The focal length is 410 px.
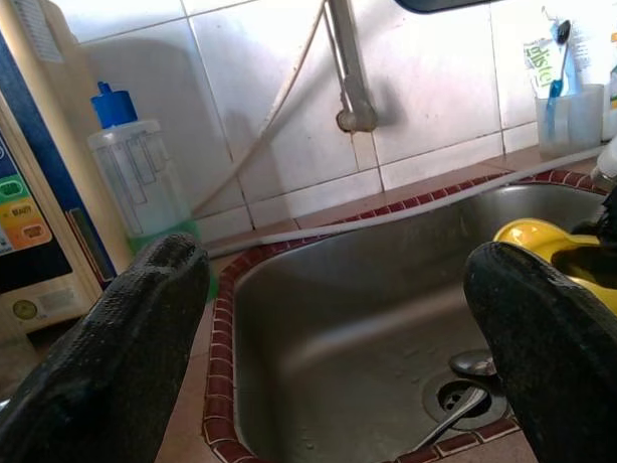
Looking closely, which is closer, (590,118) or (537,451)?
(537,451)

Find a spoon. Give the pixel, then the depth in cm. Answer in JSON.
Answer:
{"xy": [470, 362], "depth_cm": 43.1}

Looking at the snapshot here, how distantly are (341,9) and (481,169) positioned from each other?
0.931 ft

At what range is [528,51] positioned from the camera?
19.31 inches

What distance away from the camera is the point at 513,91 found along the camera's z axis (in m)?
0.581

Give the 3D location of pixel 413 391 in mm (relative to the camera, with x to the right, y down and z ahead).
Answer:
(111, 168, 422)

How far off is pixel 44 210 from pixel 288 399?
296 millimetres

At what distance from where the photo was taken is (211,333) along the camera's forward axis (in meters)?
0.333

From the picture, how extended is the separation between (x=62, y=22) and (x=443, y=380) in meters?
0.514

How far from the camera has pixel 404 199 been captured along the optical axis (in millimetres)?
533

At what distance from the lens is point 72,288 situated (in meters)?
0.355

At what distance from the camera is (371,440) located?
0.381 meters

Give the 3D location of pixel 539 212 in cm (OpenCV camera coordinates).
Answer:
(28.2, -2.3, 48.7)

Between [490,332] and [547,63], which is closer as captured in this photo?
[490,332]

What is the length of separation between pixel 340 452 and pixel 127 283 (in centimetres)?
36.8

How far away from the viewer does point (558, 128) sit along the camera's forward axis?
1.627ft

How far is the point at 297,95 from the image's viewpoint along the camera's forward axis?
1.716 ft

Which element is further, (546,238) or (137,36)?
(137,36)

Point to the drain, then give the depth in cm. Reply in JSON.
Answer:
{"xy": [455, 396], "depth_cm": 40.4}
